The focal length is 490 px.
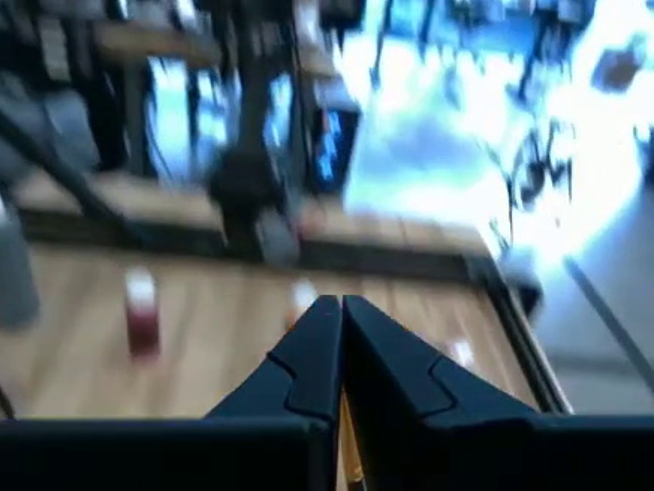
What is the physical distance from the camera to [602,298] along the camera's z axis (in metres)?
2.17

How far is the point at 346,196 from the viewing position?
2.54 m

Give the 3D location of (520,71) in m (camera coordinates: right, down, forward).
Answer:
(1.719, -1.560, 4.395)

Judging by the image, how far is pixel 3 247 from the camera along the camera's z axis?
46.2 centimetres

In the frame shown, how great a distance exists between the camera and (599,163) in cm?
342.4

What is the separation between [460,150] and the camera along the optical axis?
322.2cm

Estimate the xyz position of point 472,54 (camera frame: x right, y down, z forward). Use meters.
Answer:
(1.290, -1.706, 4.373)

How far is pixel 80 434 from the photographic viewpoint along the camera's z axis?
0.03 m

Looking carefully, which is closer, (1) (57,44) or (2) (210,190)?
(2) (210,190)

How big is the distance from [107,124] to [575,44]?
404.7 centimetres

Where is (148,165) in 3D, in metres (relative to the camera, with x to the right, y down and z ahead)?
(-0.650, -0.292, 1.739)

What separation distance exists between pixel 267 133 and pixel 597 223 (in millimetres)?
2587

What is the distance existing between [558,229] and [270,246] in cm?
232.3

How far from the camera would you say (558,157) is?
2439 millimetres

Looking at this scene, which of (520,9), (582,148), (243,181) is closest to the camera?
(243,181)

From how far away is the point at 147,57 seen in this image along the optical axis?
1450 mm

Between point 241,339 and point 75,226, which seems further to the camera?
point 75,226

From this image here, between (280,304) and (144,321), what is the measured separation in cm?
18.9

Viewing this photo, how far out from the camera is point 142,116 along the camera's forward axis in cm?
162.7

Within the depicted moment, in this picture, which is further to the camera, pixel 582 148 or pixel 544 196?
pixel 582 148

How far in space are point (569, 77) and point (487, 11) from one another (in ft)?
3.15

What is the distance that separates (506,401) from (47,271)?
661mm

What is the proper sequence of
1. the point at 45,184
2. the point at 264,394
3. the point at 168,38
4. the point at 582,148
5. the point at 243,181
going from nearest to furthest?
the point at 264,394
the point at 243,181
the point at 45,184
the point at 168,38
the point at 582,148
